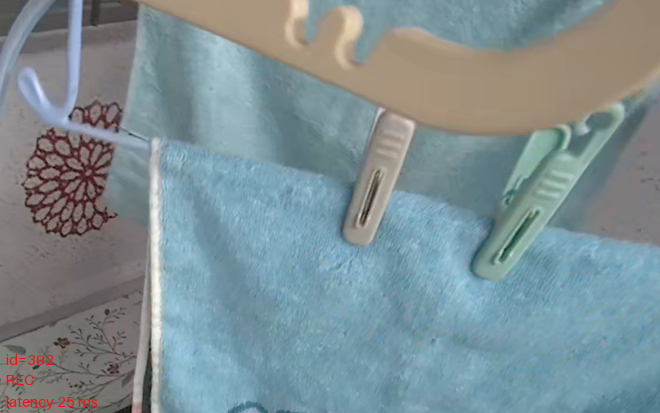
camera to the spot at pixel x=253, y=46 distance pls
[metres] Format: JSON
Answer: {"estimate_m": 0.164}
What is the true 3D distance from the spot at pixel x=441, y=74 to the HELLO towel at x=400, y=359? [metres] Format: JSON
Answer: {"estimate_m": 0.200}
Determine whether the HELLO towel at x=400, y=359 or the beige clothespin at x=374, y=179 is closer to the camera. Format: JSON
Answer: {"estimate": "beige clothespin"}
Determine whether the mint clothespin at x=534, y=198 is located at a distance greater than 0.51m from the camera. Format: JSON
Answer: {"estimate": false}
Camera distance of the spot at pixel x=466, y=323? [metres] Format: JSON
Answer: {"estimate_m": 0.300}
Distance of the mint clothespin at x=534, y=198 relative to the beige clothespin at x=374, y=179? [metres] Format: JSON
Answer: {"estimate_m": 0.061}
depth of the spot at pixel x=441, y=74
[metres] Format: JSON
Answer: {"estimate_m": 0.149}
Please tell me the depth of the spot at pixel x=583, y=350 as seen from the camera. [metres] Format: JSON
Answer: {"estimate_m": 0.302}
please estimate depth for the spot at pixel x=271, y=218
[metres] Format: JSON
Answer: {"estimate_m": 0.294}
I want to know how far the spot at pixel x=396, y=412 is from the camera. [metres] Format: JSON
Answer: {"estimate_m": 0.337}
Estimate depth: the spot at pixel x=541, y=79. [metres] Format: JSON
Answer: {"estimate_m": 0.139}
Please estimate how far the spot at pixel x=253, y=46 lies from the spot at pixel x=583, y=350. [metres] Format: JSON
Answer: {"estimate_m": 0.219}
